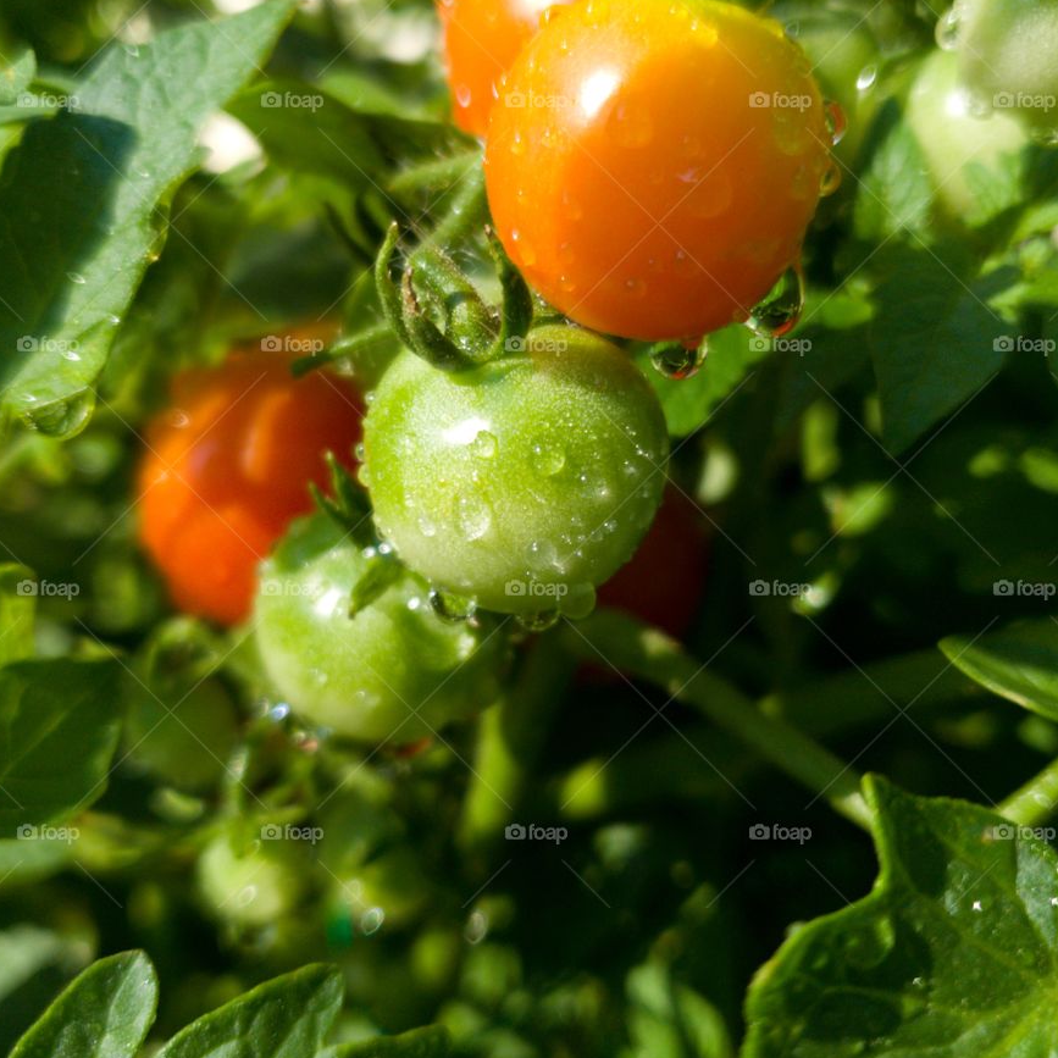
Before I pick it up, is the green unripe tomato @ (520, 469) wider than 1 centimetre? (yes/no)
yes
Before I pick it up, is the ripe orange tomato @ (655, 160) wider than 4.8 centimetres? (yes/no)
no
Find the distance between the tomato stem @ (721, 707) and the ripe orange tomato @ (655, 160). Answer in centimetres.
6.0 centimetres
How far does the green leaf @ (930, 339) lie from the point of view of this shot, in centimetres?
19.0 centimetres
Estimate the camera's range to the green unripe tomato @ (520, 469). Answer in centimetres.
18.3 centimetres
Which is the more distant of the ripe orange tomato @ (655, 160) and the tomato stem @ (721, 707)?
the tomato stem
